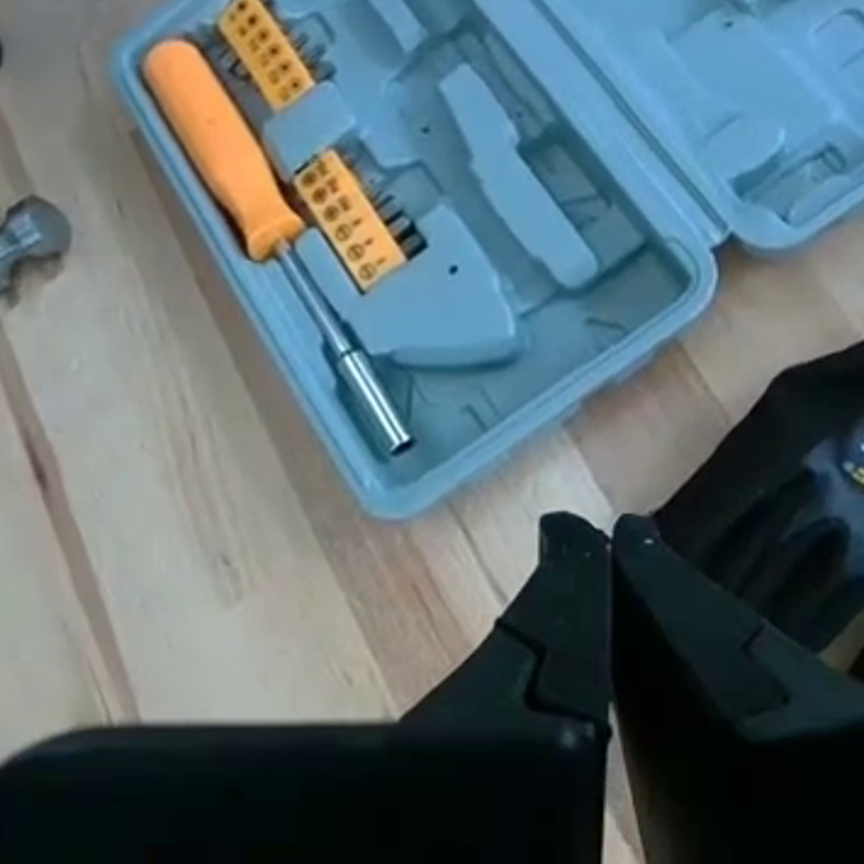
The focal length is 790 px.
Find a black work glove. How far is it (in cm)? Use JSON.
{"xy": [814, 543], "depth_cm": 21.3}
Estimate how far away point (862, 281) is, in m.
0.229
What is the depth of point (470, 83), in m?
0.243
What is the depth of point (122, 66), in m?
0.267
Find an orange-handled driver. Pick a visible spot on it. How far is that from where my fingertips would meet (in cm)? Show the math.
Where the fingertips would meet: pixel (614, 566), depth ≈ 10.9 cm
Orange-handled driver: pixel (198, 105), depth ≈ 25.6 cm
Forward = object depth - fingertip depth = 25.6 - 10.9 = 14.7 cm
Right of the fingertips ≈ -12.1 cm
Down from the fingertips ≈ -12.5 cm
Distance = sqrt(forward^2 + right^2 + down^2) = sqrt(14.7^2 + (-12.1)^2 + (-12.5)^2) = 22.8 cm
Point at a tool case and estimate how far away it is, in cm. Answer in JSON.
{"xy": [597, 130], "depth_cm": 22.5}
